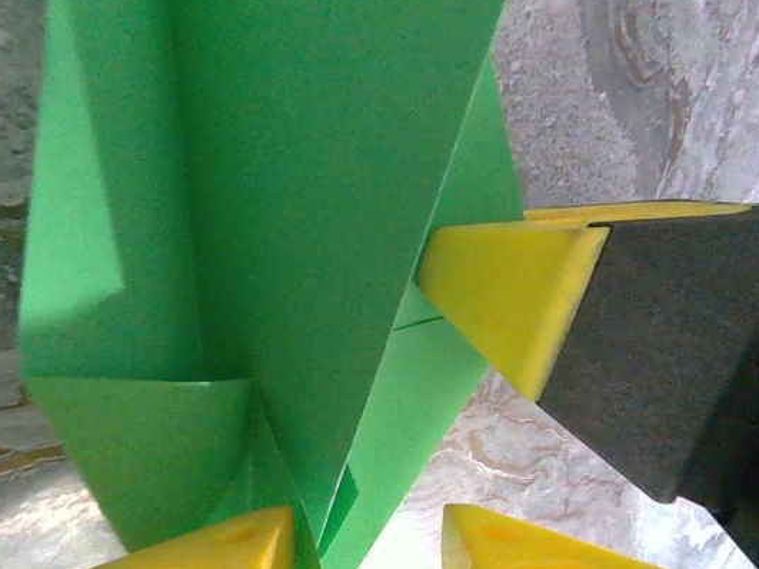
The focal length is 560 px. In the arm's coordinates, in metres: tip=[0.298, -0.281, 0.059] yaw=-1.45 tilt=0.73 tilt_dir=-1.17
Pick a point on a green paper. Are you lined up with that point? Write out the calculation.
Green paper: at (175, 459)
Spot straight below the gripper: (316, 500)
Offset right in the image ≈ -0.023 m
Offset up in the image ≈ 0.013 m
Image right, in the arm's axes = (cos(yaw), sin(yaw)) = (cos(-1.45), sin(-1.45)) = (0.121, -0.993)
Image up, in the arm's axes = (-sin(yaw), cos(yaw)) = (0.993, 0.121)
Move = offset right · image right + offset up · image up = -0.023 · (0.121, -0.993) + 0.013 · (0.993, 0.121) = (0.010, 0.024) m
New position = tip + move = (0.298, -0.281) + (0.010, 0.024) = (0.308, -0.257) m
Length of the move = √(0.010² + 0.024²) = 0.026 m
Lined up (within 0.02 m)? 0.026 ≥ 0.02, so no
